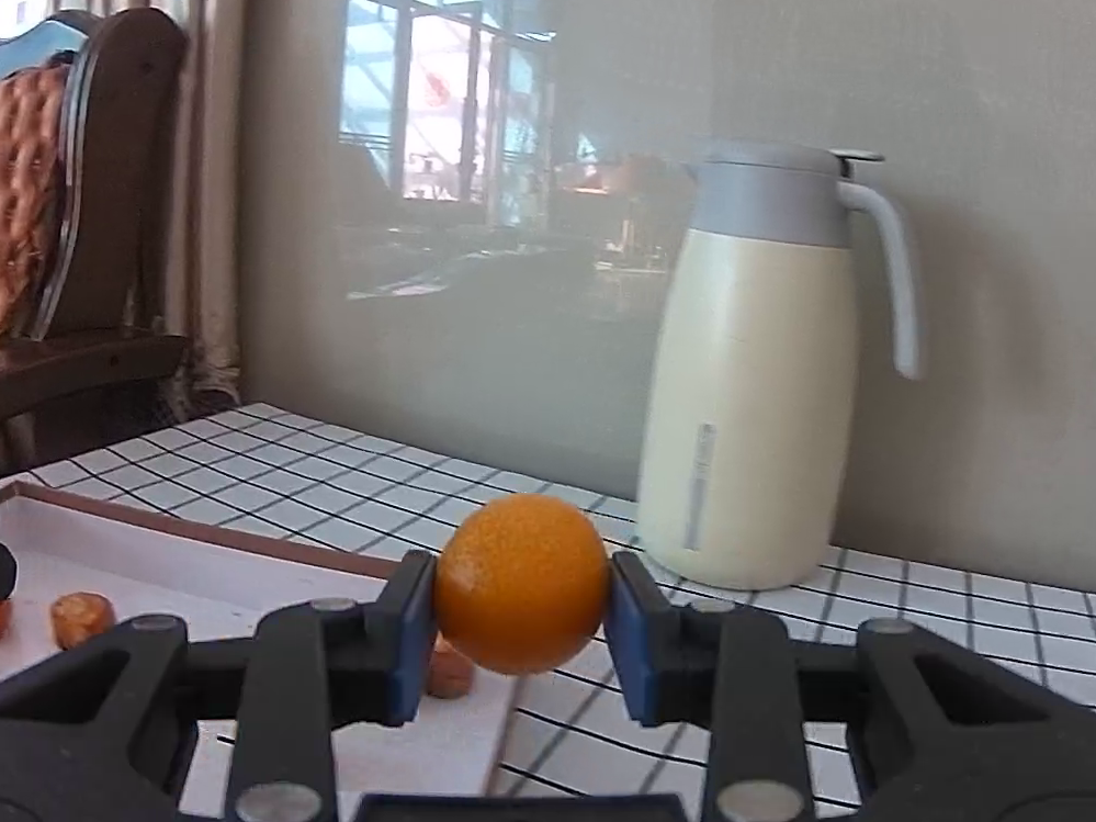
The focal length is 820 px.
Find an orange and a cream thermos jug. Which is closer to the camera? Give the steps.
Orange: at (520, 585), depth ≈ 12.8 cm
Cream thermos jug: at (758, 342), depth ≈ 45.6 cm
Depths: 12.8 < 45.6
Answer: orange
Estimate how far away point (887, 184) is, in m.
0.530
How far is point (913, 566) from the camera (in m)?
0.522
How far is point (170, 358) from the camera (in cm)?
76.8
